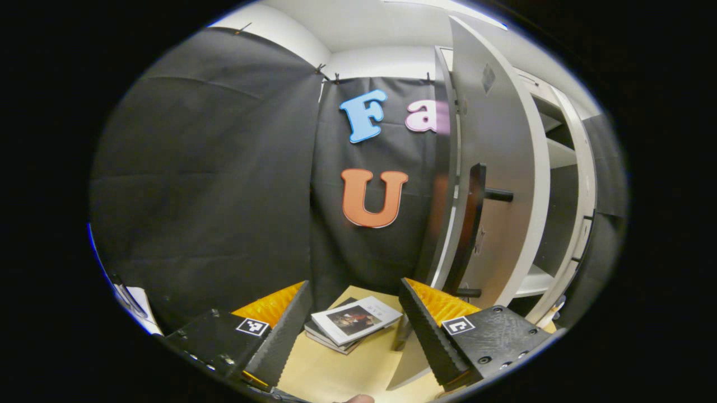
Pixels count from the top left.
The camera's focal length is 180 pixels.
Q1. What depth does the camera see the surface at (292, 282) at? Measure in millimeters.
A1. 812 millimeters.

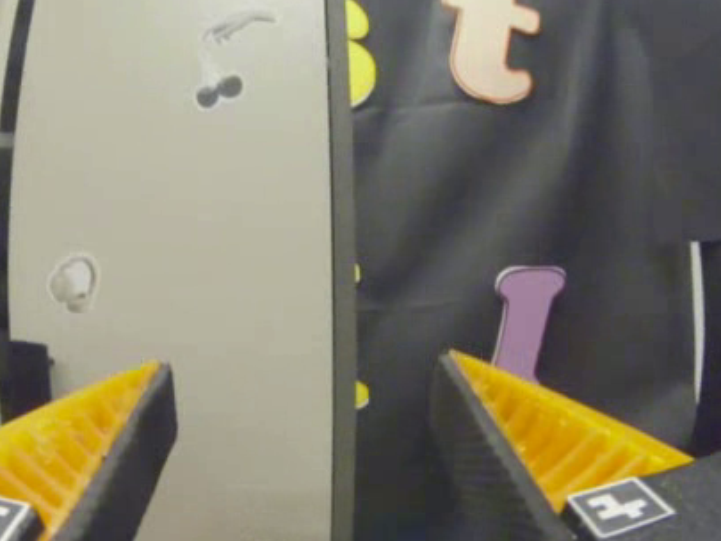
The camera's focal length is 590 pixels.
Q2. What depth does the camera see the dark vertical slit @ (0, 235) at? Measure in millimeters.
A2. 398 millimeters.

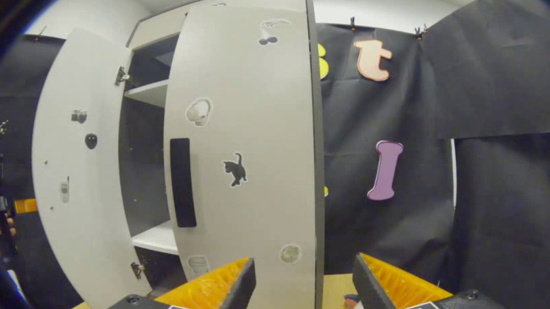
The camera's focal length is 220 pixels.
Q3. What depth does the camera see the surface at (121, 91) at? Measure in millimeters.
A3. 448 millimeters.

